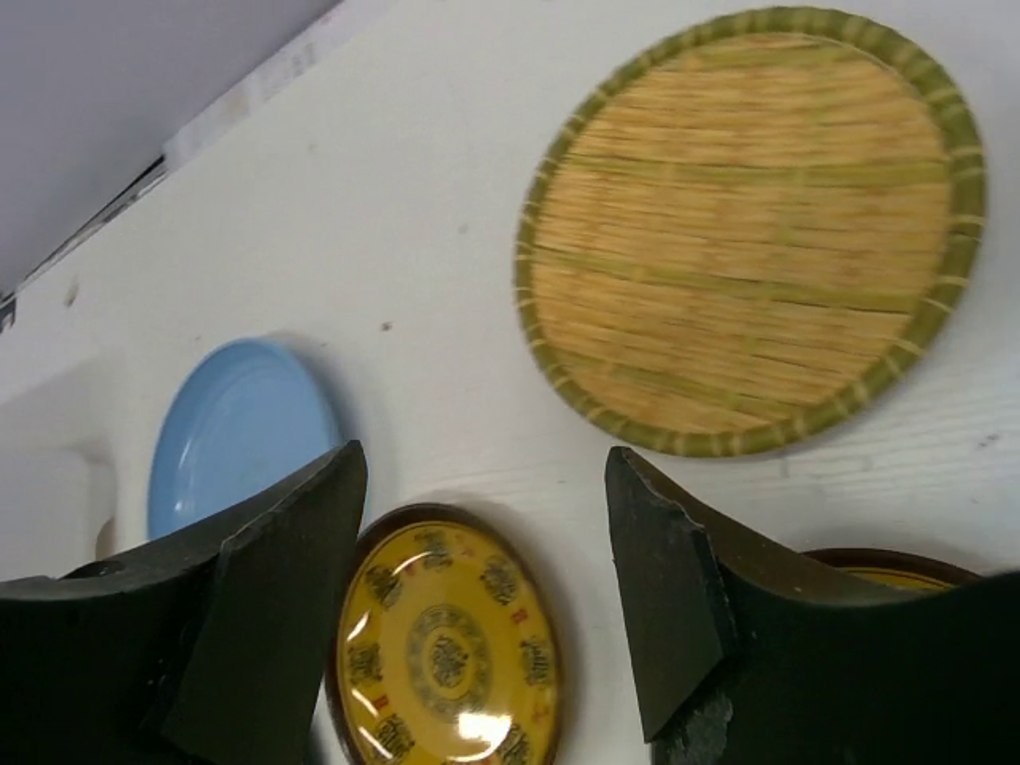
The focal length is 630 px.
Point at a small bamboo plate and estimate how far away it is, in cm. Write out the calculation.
Position in the image: (749, 239)
Opposite edges: (518, 231), (980, 231)
Apparent size = 980 - 518 = 462 px
Actual size ≈ 17.5 cm
Depth = focal length * actual size / apparent size = 630 * 17.5 / 462 = 23.9 cm
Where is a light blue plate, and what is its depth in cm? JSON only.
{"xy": [239, 431], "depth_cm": 42.6}
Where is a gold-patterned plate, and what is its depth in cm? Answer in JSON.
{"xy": [447, 638], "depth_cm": 30.6}
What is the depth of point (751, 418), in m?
0.226
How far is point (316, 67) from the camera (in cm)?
44.4
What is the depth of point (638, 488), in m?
0.117
